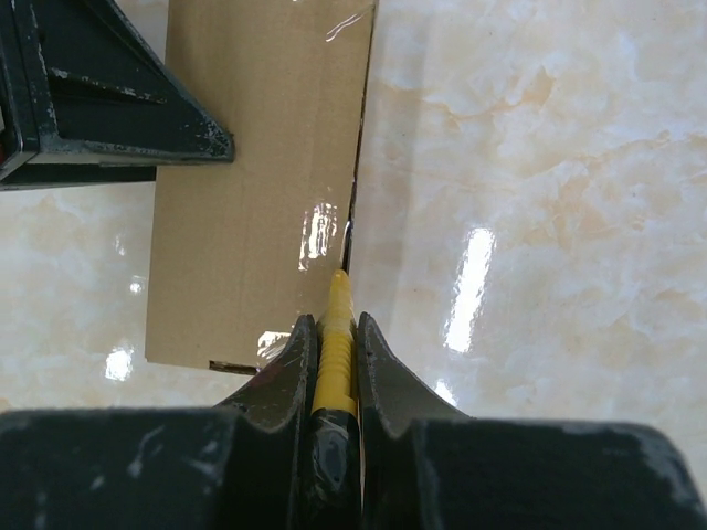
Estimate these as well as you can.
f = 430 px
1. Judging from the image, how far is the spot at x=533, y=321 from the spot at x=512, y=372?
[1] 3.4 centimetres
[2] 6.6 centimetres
1
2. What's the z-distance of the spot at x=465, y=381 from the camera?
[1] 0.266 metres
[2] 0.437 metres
1
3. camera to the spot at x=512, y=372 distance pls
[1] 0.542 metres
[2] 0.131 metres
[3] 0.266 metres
3
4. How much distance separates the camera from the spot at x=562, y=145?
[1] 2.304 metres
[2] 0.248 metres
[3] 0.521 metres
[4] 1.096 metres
2
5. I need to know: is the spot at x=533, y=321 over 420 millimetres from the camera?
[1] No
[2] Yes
1
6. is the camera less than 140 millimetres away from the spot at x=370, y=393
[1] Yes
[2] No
1
